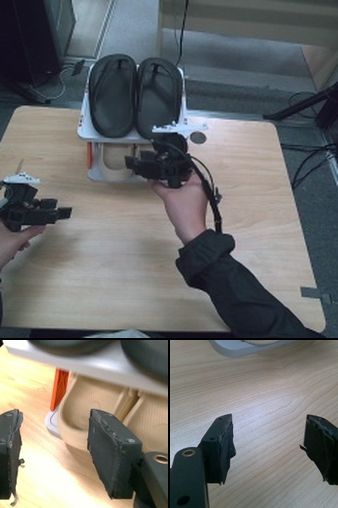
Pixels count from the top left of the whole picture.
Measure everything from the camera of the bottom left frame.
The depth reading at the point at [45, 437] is 32.2 cm.
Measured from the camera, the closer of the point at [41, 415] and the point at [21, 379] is the point at [41, 415].
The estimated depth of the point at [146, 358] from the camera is 14.9 cm.
